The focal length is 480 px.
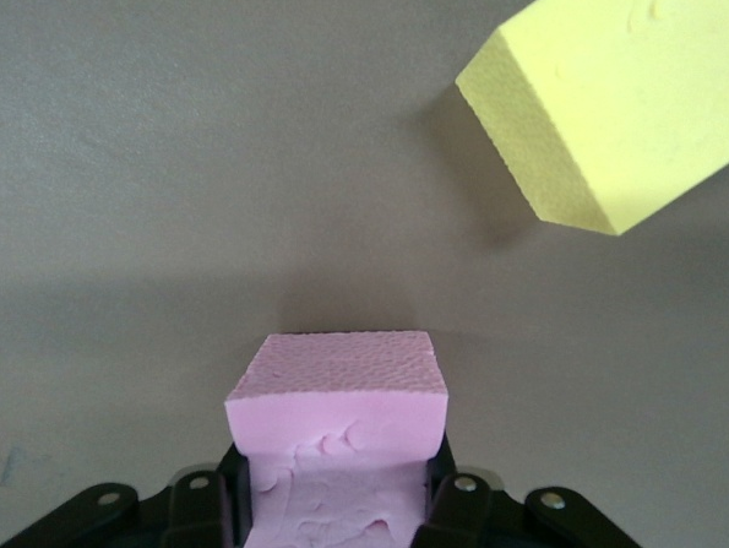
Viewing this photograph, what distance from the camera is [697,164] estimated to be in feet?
0.382

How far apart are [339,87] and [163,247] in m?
0.088

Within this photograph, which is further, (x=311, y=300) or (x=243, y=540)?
(x=311, y=300)

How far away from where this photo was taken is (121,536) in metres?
0.104

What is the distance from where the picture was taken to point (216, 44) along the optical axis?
0.168 m

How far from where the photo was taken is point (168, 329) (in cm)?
18.6

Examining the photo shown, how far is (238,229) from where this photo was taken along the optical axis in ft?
0.586

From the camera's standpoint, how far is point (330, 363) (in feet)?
0.479

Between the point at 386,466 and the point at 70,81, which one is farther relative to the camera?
the point at 70,81

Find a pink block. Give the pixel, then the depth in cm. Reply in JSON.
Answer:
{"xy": [338, 403], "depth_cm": 12.4}

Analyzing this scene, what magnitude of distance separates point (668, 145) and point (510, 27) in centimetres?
4.9

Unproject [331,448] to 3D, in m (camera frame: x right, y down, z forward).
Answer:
(-0.009, 0.047, 0.127)

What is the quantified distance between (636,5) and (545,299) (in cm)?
10.3

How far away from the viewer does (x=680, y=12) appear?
0.111 metres

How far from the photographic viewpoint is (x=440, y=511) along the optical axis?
103mm

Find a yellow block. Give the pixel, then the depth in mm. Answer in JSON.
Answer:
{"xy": [626, 102], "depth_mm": 114}

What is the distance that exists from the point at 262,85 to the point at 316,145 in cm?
2.8

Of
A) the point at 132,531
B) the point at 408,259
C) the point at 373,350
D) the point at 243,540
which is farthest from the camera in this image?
the point at 408,259

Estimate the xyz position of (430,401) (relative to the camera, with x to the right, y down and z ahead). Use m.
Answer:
(0.017, 0.033, 0.124)
